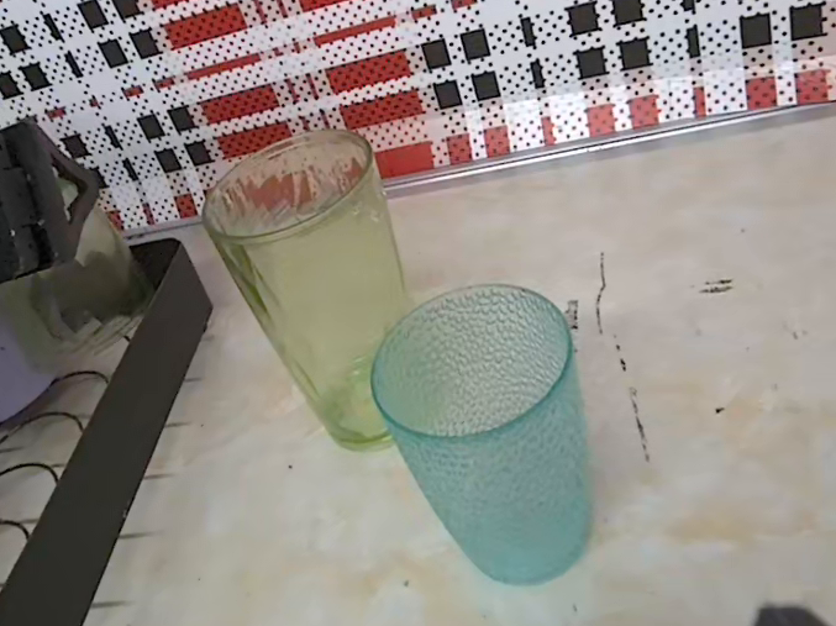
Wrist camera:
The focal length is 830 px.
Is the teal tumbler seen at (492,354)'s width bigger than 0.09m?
no

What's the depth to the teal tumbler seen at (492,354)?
approx. 0.348m

